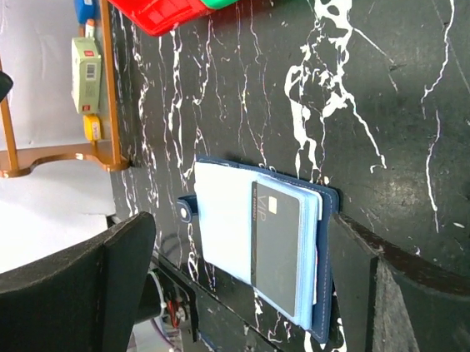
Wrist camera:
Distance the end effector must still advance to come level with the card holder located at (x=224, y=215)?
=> 0.086 m
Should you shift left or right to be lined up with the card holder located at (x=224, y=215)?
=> left
